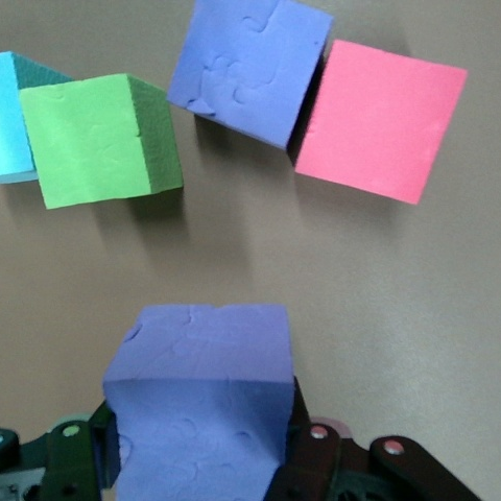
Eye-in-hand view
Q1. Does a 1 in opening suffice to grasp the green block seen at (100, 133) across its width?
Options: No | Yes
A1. No

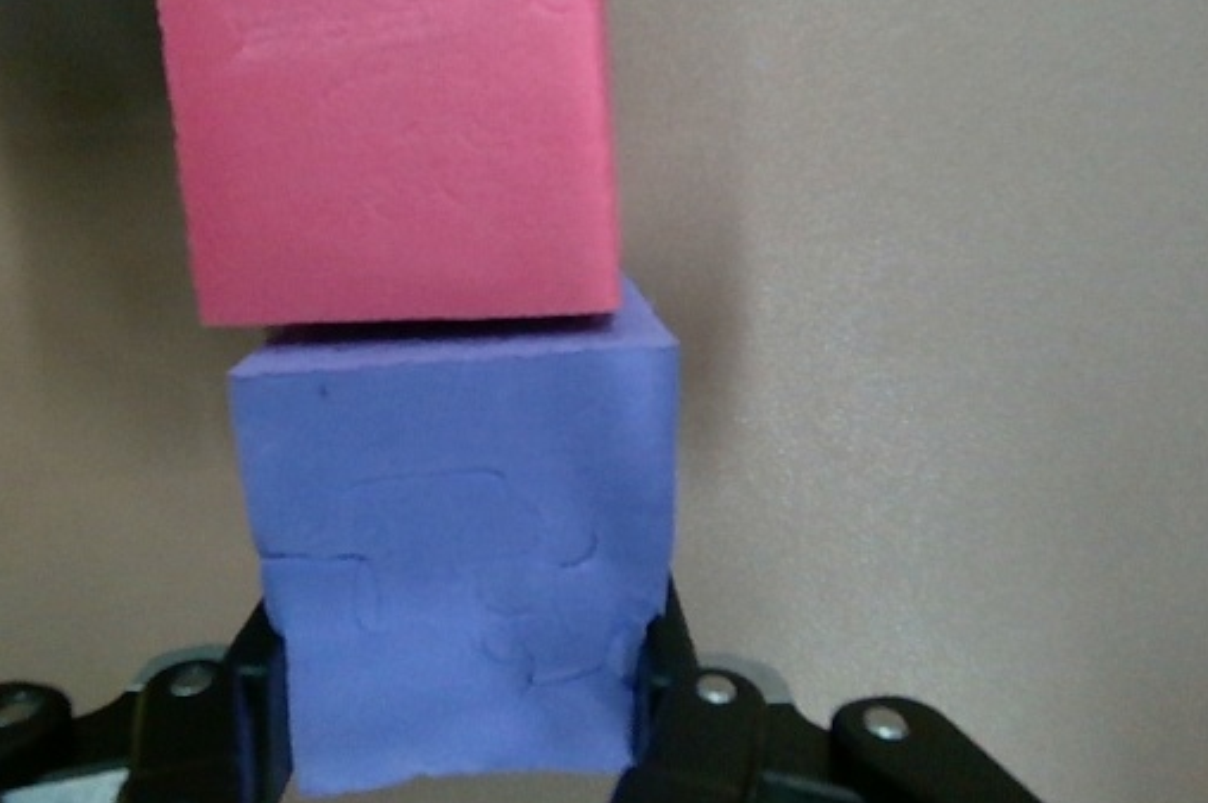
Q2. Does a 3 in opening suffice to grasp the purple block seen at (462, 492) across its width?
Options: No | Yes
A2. Yes

